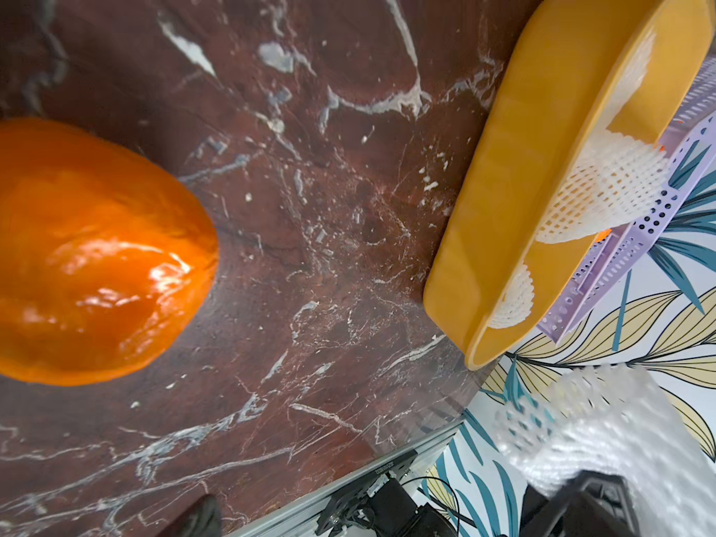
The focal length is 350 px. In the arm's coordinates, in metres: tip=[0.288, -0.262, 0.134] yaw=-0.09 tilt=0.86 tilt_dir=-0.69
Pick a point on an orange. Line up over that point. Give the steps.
Orange: at (57, 244)
Spot straight below the gripper: (204, 274)
Offset right in the image: about -0.025 m
Offset up in the image: about 0.056 m
Image right, in the arm's axes = (cos(yaw), sin(yaw)) = (cos(-0.09), sin(-0.09)) = (0.996, -0.090)
Image up, in the arm's axes = (-sin(yaw), cos(yaw)) = (0.090, 0.996)
Move = offset right * image right + offset up * image up = -0.025 * (0.996, -0.090) + 0.056 * (0.090, 0.996) = (-0.020, 0.058) m
Goal = tip + move = (0.288, -0.262) + (-0.020, 0.058) = (0.268, -0.204) m
Distance to move = sqrt((-0.020)^2 + 0.058^2) = 0.061 m
Already lined up (within 0.02 m)? 0.061 >= 0.02, so no
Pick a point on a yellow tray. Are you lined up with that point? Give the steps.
Yellow tray: at (581, 37)
Spot straight below the gripper: (204, 274)
Offset right in the image: about 0.190 m
Offset up in the image: about 0.050 m
Image right, in the arm's axes = (cos(yaw), sin(yaw)) = (cos(-0.09), sin(-0.09)) = (0.996, -0.090)
Image up, in the arm's axes = (-sin(yaw), cos(yaw)) = (0.090, 0.996)
Move = offset right * image right + offset up * image up = 0.190 * (0.996, -0.090) + 0.050 * (0.090, 0.996) = (0.194, 0.033) m
Goal = tip + move = (0.288, -0.262) + (0.194, 0.033) = (0.482, -0.229) m
Distance to move = sqrt(0.194^2 + 0.033^2) = 0.197 m
Lined up (within 0.02 m)? 0.197 >= 0.02, so no
